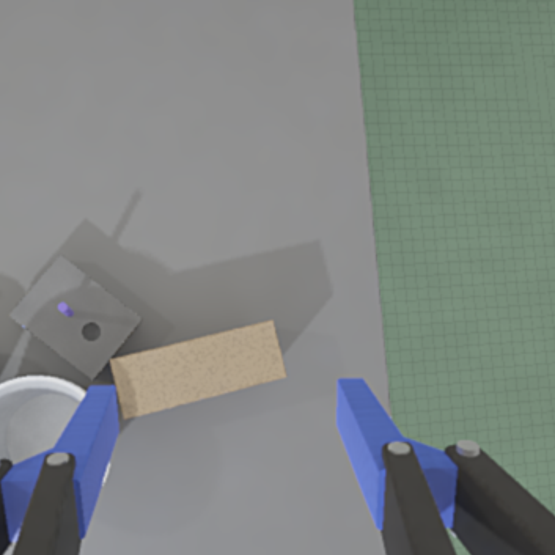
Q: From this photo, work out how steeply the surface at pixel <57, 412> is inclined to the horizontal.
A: 0°
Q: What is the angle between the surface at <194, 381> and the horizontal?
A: 0°
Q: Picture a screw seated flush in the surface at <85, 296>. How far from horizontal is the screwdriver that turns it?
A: 90°
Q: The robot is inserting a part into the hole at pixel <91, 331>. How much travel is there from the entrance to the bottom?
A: 0.010 metres
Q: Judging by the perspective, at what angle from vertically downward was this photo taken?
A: 16°
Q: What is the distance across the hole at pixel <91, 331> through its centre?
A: 0.012 metres
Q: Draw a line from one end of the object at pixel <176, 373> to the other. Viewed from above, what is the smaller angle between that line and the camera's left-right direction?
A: 15°
